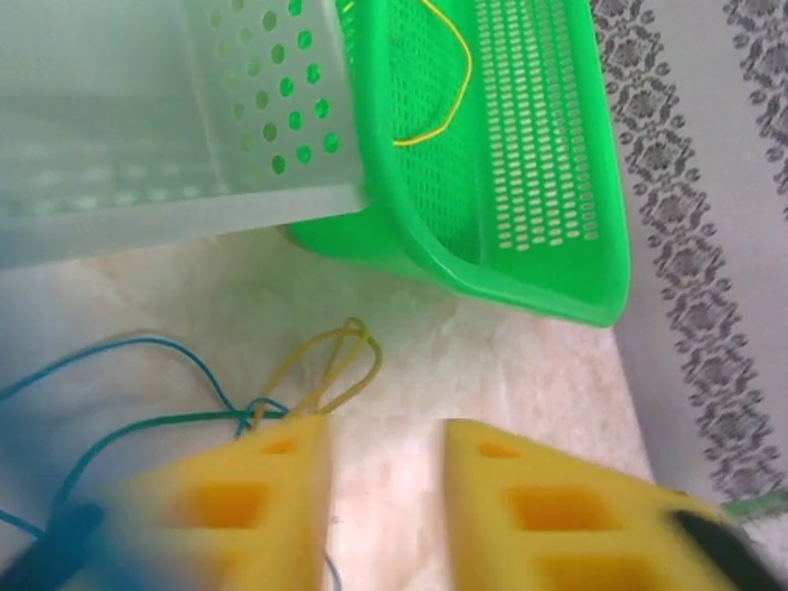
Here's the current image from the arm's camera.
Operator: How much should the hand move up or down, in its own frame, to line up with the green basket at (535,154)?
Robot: 3.2 in down
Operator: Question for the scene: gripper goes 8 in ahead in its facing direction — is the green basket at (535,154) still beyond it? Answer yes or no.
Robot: yes
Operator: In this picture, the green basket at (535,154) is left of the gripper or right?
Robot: right
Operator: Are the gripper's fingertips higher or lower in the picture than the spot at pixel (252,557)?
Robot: higher
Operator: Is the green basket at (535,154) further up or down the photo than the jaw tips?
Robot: up
